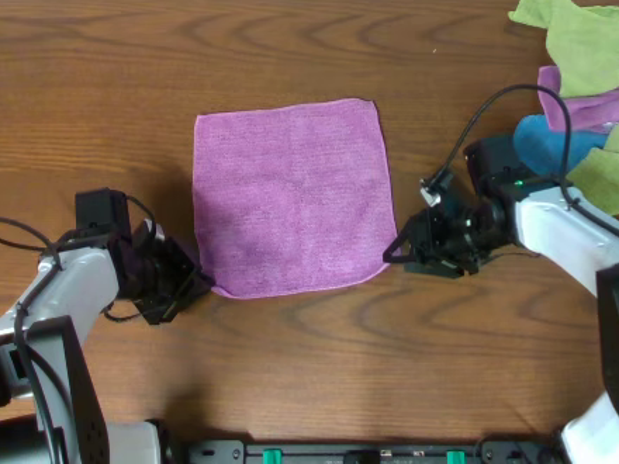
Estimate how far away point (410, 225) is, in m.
0.827
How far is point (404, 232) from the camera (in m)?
0.837
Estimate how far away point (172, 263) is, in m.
0.815
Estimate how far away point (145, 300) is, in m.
0.779
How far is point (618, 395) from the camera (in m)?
0.498
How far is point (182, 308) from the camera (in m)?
0.833
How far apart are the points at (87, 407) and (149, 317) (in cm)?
35.9
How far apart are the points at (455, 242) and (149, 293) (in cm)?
37.4
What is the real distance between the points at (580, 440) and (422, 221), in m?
0.308
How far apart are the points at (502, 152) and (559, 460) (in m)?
0.345
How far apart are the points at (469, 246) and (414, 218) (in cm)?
8.2
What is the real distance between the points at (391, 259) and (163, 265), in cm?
29.0
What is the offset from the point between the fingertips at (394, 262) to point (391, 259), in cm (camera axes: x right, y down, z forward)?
-0.6, -0.6, -3.1
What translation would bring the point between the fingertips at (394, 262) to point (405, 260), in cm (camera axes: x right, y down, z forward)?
1.0, -0.7, -6.1
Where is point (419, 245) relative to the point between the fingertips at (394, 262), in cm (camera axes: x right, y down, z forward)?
2.6, -2.7, -7.4
